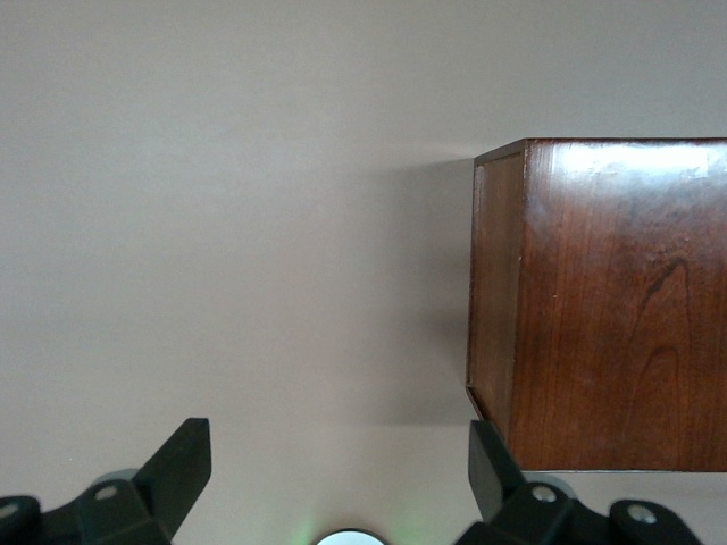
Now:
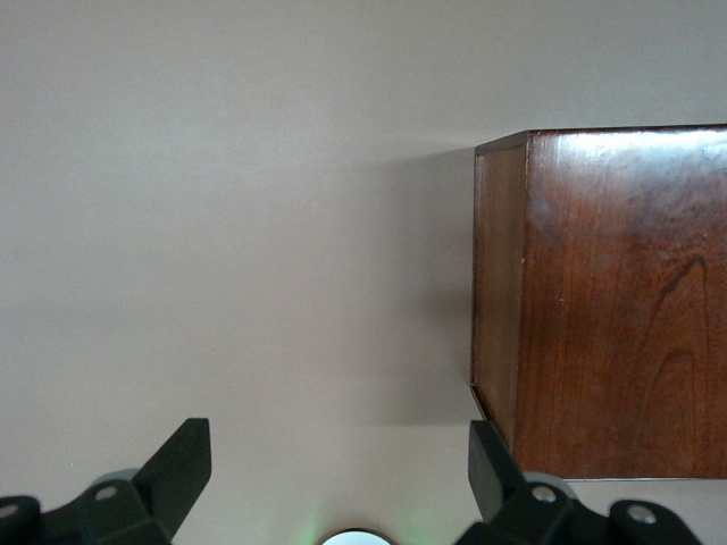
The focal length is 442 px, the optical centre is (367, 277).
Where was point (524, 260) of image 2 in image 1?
[521, 258]
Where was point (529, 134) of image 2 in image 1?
[527, 142]
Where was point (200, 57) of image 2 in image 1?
[217, 66]
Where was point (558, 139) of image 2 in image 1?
[553, 146]
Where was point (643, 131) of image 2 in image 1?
[631, 142]
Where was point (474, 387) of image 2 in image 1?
[470, 388]
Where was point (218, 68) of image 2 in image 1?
[234, 77]
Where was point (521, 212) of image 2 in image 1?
[519, 214]
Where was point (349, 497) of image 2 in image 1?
[345, 497]
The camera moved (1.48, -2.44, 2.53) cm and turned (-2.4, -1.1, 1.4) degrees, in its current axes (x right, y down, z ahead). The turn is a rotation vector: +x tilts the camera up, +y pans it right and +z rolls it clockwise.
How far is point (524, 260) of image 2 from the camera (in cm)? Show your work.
Same point in image 1: (521, 258)
Lens distortion: small
Without the rotation = (521, 258) rotated by (2.4, 1.1, -1.4) degrees = (530, 235)
Disparity in y = 235 - 260 = -25 px
Pixels from centre = 235 - 277 = -42 px
Depth = (focal length * move down - pixels from centre * move ahead) / disparity = (442 * (-2.44) - (-42) * 2.53) / (-25) = (-1078.48 - (-106.26)) / (-25) = -972.22 / (-25) = 38.9 cm
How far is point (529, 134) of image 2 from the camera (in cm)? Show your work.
Same point in image 1: (527, 142)
Lens distortion: small
Without the rotation = (527, 142) rotated by (2.4, 1.1, -1.4) degrees = (535, 116)
Disparity in y = 116 - 134 = -18 px
Pixels from centre = 116 - 277 = -161 px
Depth = (focal length * move down - pixels from centre * move ahead) / disparity = (442 * (-2.44) - (-161) * 2.53) / (-18) = (-1078.48 - (-407.33)) / (-18) = -671.15 / (-18) = 37.3 cm
